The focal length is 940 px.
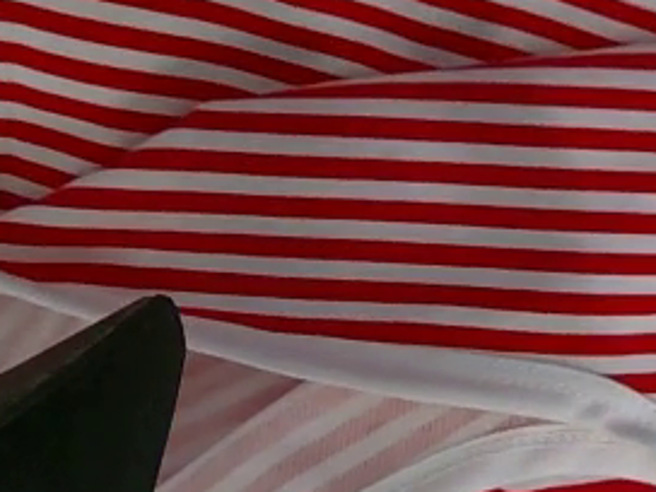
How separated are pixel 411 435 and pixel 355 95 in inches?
3.03

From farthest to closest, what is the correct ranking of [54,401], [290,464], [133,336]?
[290,464], [133,336], [54,401]

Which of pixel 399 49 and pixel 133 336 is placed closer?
pixel 133 336

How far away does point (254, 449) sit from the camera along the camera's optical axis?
0.21 m

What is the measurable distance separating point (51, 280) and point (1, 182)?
1.18 inches

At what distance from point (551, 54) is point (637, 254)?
0.05 meters

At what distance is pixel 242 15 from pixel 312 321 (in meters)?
0.07

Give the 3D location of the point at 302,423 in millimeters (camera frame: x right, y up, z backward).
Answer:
(-5, -39, -210)

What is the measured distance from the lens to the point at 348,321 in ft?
0.72

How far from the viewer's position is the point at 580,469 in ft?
0.71

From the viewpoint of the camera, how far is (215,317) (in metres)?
0.22

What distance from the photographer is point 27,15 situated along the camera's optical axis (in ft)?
0.75

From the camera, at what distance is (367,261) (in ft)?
0.71

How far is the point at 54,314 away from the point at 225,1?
0.08 meters

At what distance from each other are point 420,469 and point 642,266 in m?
0.07

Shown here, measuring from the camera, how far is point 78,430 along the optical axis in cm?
11.9

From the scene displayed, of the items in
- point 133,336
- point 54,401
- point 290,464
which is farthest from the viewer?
point 290,464

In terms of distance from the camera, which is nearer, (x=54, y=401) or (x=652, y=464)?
(x=54, y=401)

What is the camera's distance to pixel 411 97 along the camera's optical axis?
21.2 cm

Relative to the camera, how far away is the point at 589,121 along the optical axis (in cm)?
20.9

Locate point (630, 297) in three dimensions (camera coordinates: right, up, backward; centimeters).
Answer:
(7.0, -1.2, -21.1)

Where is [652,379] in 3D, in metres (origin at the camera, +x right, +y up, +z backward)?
(0.076, -0.032, -0.214)

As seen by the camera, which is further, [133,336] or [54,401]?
[133,336]
